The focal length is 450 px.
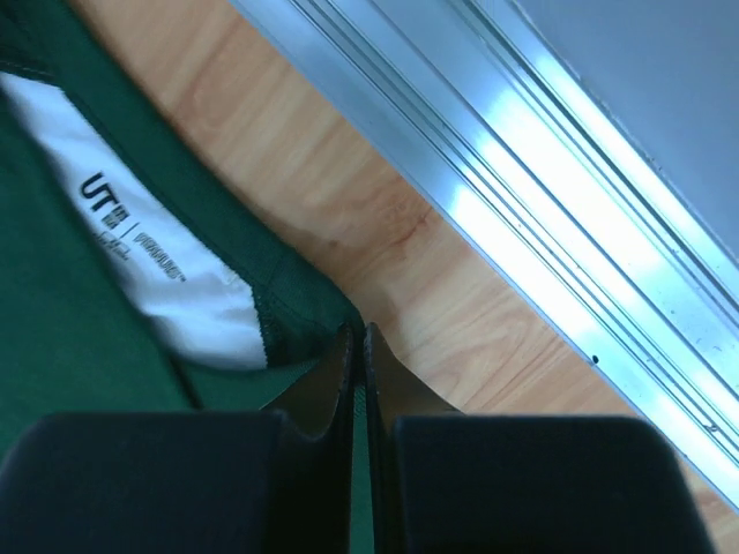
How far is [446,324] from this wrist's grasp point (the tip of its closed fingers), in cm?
3.8

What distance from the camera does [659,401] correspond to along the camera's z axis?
0.18 meters

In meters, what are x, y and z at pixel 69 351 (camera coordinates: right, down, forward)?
(-0.122, 0.032, 0.184)

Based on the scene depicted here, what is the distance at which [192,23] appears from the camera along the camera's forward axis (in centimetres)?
14.4

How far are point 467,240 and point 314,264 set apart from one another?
0.06 meters

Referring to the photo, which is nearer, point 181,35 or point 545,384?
point 181,35

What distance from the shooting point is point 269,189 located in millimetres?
160

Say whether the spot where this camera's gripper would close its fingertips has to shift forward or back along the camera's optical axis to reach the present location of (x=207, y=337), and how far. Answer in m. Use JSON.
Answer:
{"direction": "forward", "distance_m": 0.026}

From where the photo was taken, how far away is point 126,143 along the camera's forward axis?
155 millimetres

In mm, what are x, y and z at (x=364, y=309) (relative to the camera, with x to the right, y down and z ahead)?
(0, 13, 171)

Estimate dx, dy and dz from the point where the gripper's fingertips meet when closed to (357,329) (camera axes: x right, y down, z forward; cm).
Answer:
(-0.2, -0.1, 1.4)

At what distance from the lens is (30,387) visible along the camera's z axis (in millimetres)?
192

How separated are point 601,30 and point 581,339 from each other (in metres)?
0.11

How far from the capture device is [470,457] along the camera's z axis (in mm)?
32

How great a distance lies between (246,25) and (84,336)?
0.443ft

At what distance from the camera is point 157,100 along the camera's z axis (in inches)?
6.05

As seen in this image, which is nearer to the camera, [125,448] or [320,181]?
[125,448]

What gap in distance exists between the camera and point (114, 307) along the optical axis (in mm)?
175

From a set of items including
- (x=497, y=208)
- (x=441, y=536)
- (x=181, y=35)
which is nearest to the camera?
(x=441, y=536)

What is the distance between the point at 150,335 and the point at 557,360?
0.522ft

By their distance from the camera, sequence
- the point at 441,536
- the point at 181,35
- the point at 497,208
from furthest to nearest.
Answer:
1. the point at 497,208
2. the point at 181,35
3. the point at 441,536

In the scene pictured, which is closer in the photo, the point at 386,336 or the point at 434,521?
the point at 434,521

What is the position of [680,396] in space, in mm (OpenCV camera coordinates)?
(130, 50, 181)

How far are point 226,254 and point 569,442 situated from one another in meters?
0.15

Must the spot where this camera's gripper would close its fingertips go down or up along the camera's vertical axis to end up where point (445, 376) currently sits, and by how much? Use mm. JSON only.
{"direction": "down", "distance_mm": 20}

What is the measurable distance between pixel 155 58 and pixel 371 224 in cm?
9.2

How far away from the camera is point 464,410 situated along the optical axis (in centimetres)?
18.1
